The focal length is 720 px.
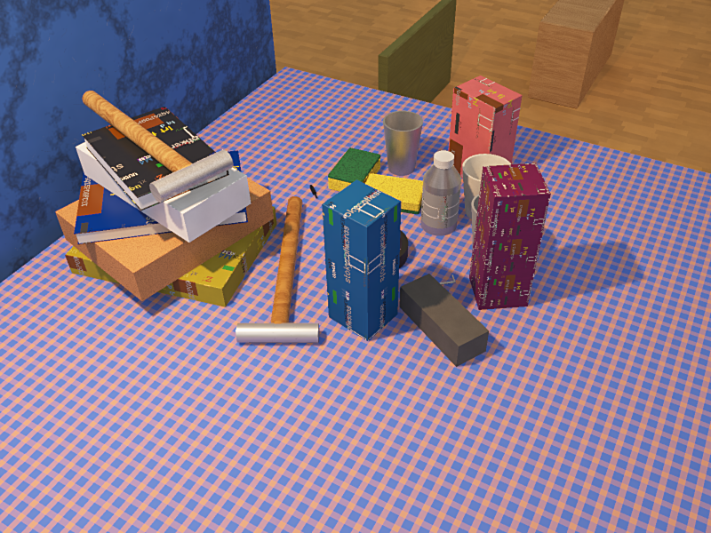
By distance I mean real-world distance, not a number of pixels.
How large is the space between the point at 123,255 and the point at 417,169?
0.55 meters

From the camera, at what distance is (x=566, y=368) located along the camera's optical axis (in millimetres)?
936

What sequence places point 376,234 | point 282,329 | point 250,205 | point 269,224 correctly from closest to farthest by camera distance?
point 376,234 < point 282,329 < point 250,205 < point 269,224

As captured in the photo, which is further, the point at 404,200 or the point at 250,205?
the point at 404,200

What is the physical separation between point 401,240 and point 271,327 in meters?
0.26

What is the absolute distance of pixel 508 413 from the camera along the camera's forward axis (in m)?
0.89

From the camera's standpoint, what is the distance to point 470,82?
1182 mm

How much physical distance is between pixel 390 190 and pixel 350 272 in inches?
12.39

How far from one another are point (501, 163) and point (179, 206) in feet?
1.69

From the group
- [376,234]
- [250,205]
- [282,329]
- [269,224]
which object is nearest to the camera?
[376,234]

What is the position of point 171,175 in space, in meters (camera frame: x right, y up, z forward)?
(-0.233, 0.116, 0.909)

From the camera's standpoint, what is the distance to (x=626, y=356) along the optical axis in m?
0.95

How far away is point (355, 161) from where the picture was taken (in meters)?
1.25

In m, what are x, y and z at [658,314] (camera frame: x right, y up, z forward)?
(0.424, -0.068, 1.004)

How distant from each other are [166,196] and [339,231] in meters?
0.22

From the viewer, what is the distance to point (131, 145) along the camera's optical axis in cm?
101.1

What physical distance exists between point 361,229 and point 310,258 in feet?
0.87

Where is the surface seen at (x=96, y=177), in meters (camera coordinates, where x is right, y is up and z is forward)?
(-0.383, 0.132, 1.060)

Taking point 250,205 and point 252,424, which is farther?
point 250,205

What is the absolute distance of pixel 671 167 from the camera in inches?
49.97

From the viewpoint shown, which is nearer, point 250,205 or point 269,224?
point 250,205

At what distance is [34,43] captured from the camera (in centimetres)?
103.6

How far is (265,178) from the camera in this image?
4.154 ft
